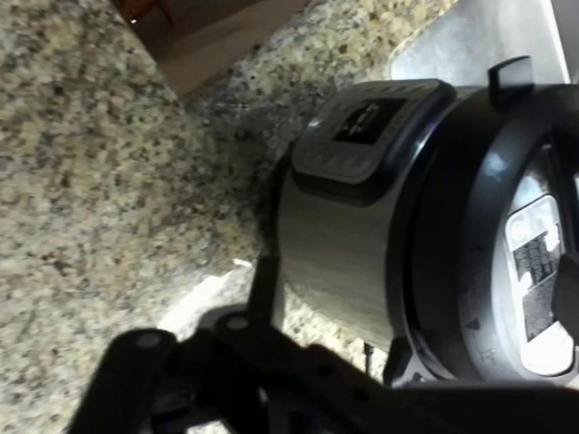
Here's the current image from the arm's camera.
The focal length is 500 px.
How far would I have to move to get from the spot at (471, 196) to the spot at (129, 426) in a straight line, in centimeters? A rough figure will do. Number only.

24

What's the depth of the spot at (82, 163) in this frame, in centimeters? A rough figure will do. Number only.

38

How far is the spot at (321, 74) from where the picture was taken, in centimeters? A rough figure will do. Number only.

48

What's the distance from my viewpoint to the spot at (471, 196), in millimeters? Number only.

278

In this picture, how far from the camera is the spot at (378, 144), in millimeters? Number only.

332

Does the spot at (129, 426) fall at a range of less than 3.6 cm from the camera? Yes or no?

no

